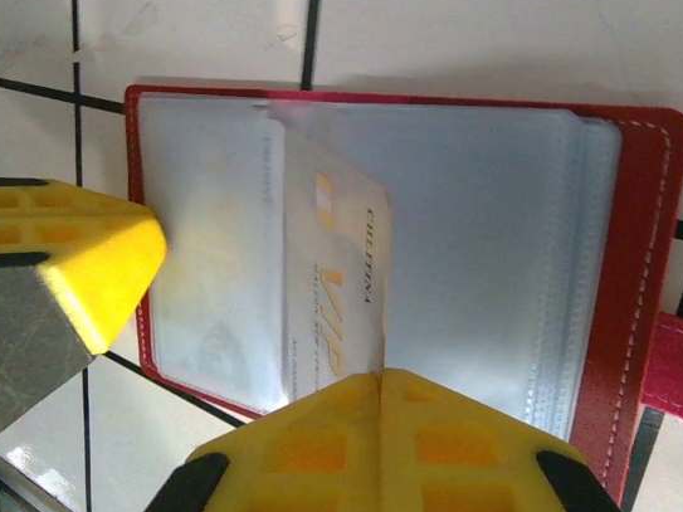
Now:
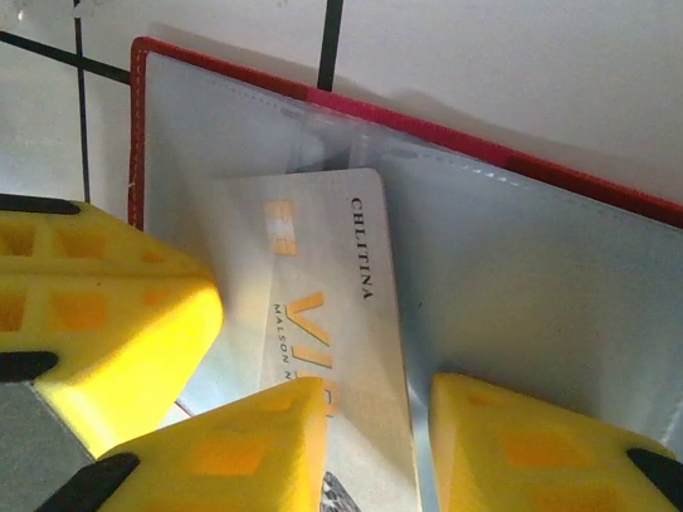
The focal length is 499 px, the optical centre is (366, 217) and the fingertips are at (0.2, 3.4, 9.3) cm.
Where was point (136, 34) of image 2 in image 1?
[130, 82]
